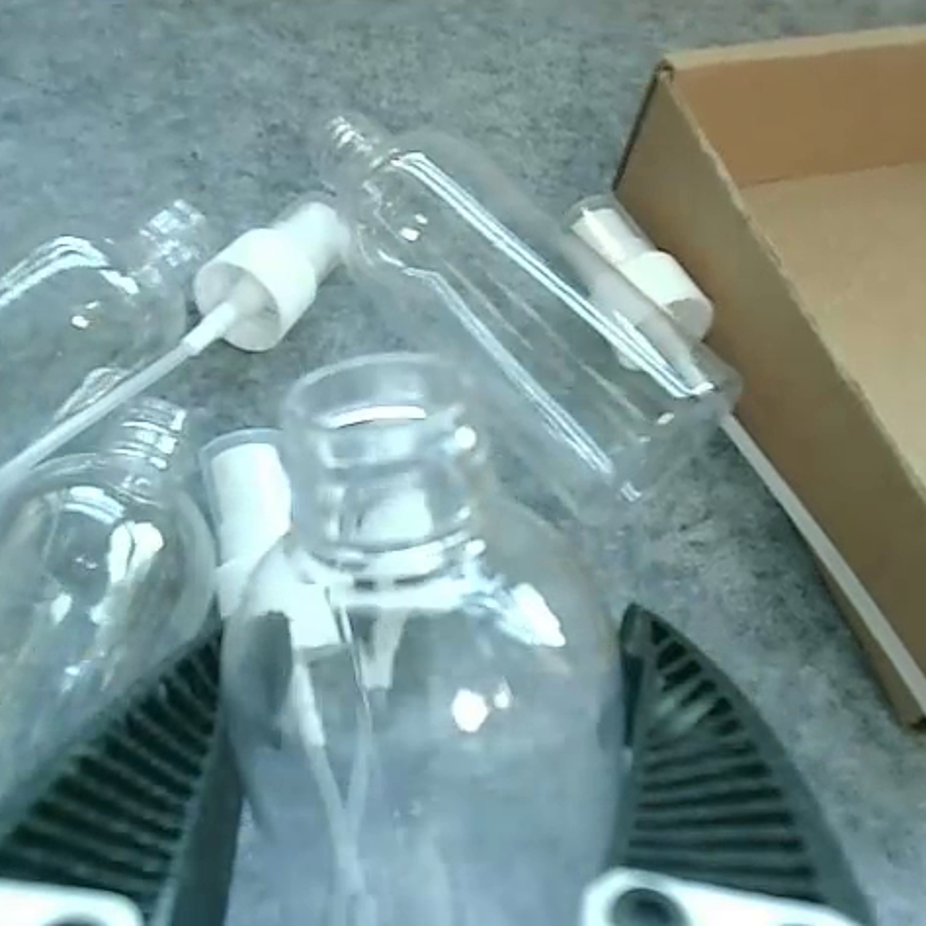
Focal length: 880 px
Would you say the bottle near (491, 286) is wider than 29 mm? yes
